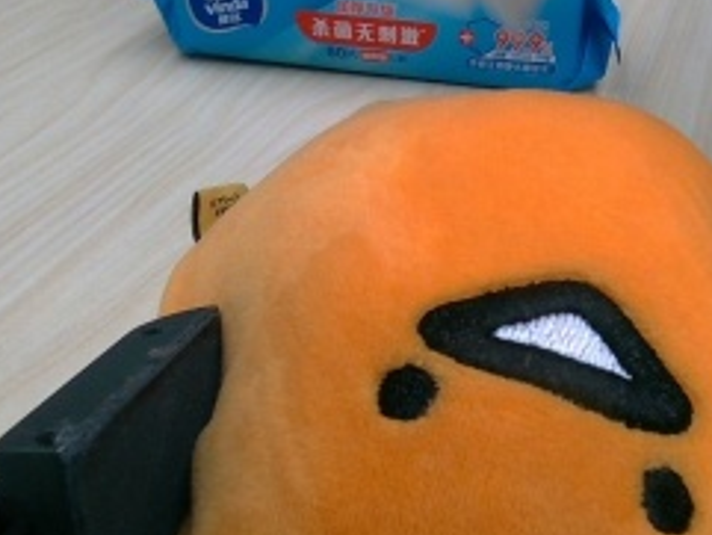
**Which is closest to the camera between point (137, 63) and point (110, 447)?**
Going with point (110, 447).

**What's the distance between point (202, 107) and point (101, 72)?**
About 2.3 inches.

**How much distance separates the camera from point (394, 13)?**
Depth: 10.8 inches.

**What's the range from the camera to point (1, 255)?**
8.9 inches from the camera.

**Distance from camera to point (503, 81): does it exceed 20 inches? (yes/no)**
No

**Would point (202, 107) be more than 9 inches from the camera in this shot? (yes/no)**
Yes

**please estimate depth for point (101, 72)**
It's roughly 12.4 inches from the lens.

